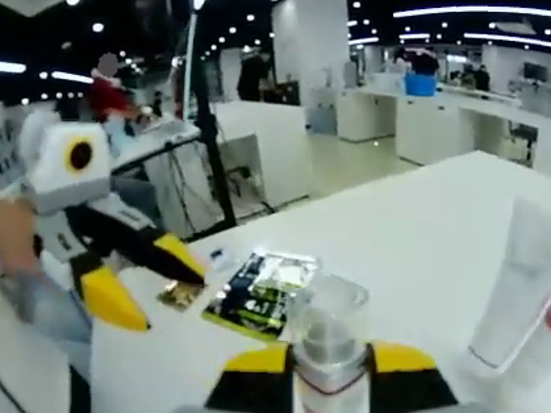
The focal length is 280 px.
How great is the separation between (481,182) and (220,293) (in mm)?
672

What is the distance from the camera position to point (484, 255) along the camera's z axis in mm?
350

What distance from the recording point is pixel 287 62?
4.14m

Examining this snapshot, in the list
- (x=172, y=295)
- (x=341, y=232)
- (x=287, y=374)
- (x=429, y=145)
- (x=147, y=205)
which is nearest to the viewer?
(x=287, y=374)

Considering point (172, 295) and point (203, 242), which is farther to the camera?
point (203, 242)

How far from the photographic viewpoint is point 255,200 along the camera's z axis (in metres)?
2.20

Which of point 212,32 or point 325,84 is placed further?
point 212,32

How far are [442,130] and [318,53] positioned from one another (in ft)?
8.67

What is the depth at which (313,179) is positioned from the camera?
8.294 feet

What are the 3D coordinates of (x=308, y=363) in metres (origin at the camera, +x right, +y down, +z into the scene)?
(0.010, 0.059, 0.092)

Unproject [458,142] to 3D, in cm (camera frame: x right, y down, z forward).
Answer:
(160.0, -60.8, 202.4)

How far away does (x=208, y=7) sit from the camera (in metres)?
3.73

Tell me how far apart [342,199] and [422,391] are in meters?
0.52

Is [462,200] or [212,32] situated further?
[212,32]

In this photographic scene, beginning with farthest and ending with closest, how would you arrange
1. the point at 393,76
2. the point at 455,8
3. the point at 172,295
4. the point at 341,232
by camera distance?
the point at 455,8, the point at 393,76, the point at 341,232, the point at 172,295

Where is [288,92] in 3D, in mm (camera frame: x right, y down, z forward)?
(155, -1885, 4305)

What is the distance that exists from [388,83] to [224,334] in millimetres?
3270

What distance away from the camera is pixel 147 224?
19.1cm

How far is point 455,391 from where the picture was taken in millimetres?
180

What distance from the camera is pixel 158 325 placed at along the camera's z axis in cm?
32.8

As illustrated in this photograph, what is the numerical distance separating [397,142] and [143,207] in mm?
2529

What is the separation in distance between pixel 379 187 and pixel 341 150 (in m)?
2.82

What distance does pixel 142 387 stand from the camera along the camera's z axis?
0.787 feet
